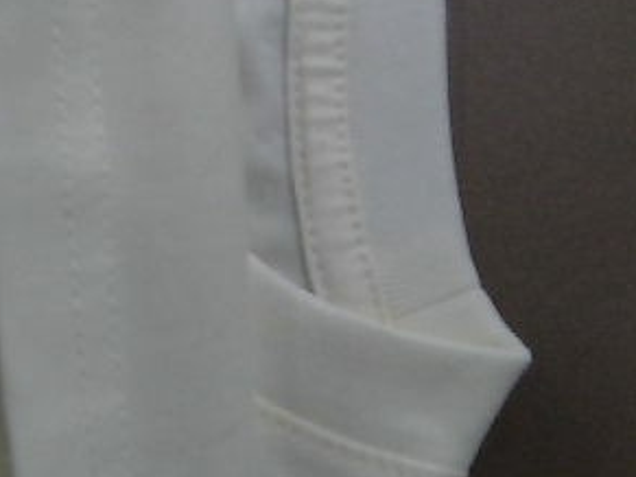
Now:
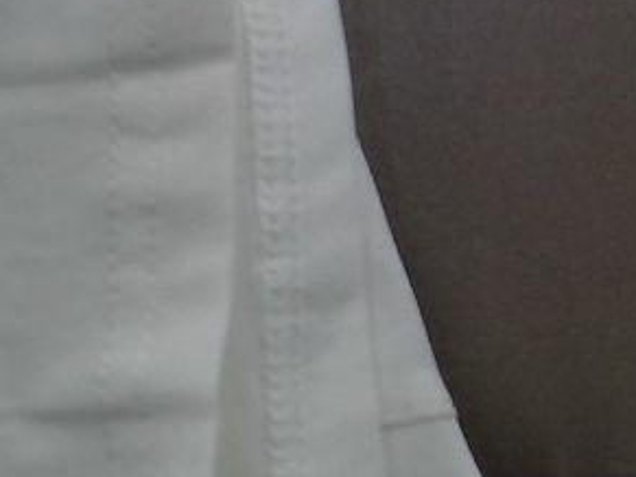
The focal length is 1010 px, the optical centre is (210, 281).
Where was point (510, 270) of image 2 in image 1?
out of view
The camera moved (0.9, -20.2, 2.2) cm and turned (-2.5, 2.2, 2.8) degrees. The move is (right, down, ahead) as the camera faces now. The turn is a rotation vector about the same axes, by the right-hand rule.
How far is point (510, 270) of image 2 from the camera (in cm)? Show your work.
Same point in image 1: out of view, so can't triangulate
Estimated depth ≈ 16.4 cm
